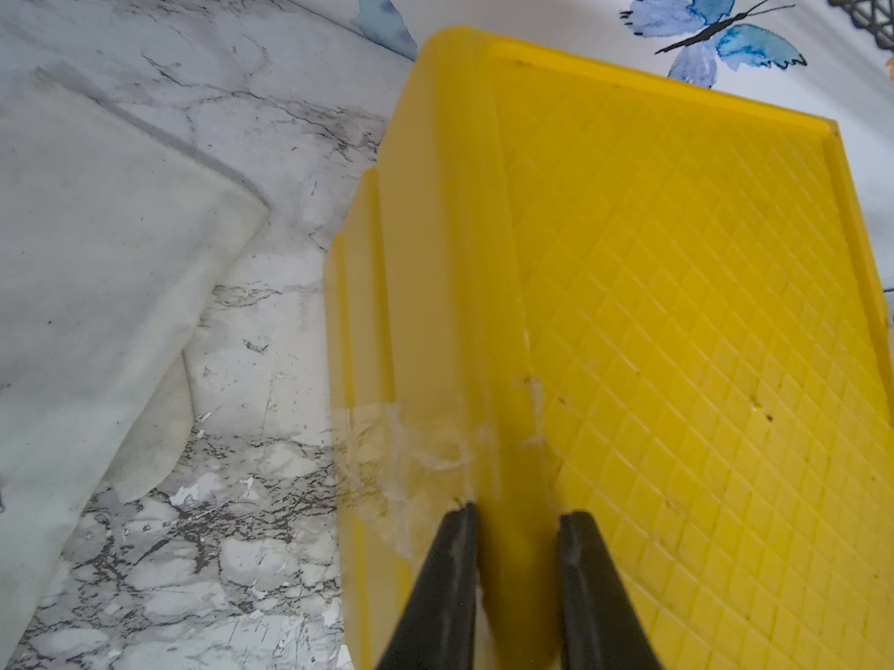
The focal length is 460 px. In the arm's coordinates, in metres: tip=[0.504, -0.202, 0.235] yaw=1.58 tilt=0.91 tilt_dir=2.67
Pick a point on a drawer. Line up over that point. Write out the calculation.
Drawer: pixel (696, 279)
Going straight down, the gripper lands at: (509, 531)
Error right in the picture ~ 0.060 m
Error up in the picture ~ 0.057 m
Picture right, in the arm's axes = (cos(yaw), sin(yaw)) = (cos(1.58), sin(1.58)) = (-0.009, 1.000)
Picture up, in the arm's axes = (-sin(yaw), cos(yaw)) = (-1.000, -0.009)
Move = error right * picture right + error up * picture up = 0.060 * (-0.009, 1.000) + 0.057 * (-1.000, -0.009) = (-0.058, 0.059) m
New position = tip + move = (0.504, -0.202) + (-0.058, 0.059) = (0.446, -0.143) m
Distance to move = sqrt((-0.058)**2 + 0.059**2) = 0.083 m
Lined up to begin with (within 0.02 m)? 0.083 >= 0.02, so no
